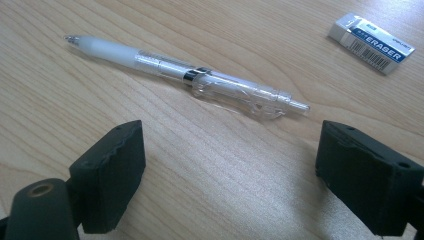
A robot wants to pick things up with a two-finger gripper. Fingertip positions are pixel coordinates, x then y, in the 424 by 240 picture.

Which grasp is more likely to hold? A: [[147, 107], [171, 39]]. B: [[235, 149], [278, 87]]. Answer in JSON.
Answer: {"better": "A", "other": "slips"}

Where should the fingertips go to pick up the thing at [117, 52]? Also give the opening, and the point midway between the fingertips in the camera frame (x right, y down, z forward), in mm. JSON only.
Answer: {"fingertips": [[161, 106], [196, 50]], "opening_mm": 43, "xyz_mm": [-18, -25, 124]}

